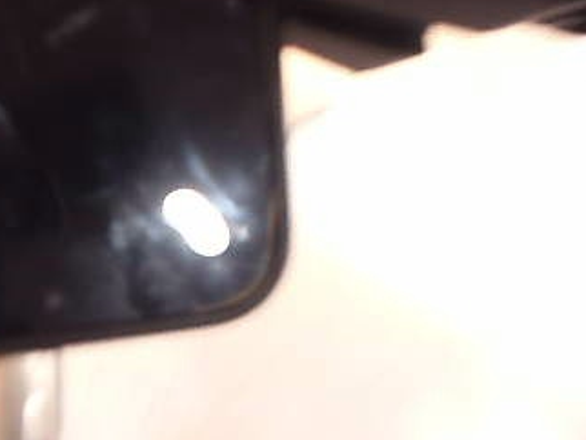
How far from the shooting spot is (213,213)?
117 mm

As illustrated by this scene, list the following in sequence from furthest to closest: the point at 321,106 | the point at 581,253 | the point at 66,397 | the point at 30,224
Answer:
the point at 581,253
the point at 321,106
the point at 66,397
the point at 30,224

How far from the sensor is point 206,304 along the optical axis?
11.7 centimetres

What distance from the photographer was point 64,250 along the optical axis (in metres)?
0.11

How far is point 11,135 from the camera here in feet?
0.34

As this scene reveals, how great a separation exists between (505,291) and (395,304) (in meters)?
0.07

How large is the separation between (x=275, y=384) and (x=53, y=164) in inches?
5.86

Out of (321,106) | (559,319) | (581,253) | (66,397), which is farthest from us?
(581,253)

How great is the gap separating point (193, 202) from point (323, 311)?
161 millimetres

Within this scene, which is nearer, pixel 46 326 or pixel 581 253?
pixel 46 326

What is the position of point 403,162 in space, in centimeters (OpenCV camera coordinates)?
(4.6, -2.4, 35.0)

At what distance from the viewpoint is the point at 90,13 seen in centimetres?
10.8

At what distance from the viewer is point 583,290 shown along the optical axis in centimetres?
38.8

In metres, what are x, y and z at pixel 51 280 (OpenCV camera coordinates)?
(-0.032, 0.008, 0.108)

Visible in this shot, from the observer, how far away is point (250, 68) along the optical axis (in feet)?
0.39

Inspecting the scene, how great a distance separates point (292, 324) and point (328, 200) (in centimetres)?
6.2

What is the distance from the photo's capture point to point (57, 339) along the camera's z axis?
11.0cm

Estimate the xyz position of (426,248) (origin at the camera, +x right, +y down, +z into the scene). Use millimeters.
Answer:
(52, 11, 328)

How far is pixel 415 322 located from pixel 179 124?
20.1 centimetres

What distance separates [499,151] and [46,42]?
1.090ft

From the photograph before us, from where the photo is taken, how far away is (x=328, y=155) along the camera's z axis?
0.32m

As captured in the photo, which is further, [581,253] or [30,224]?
[581,253]
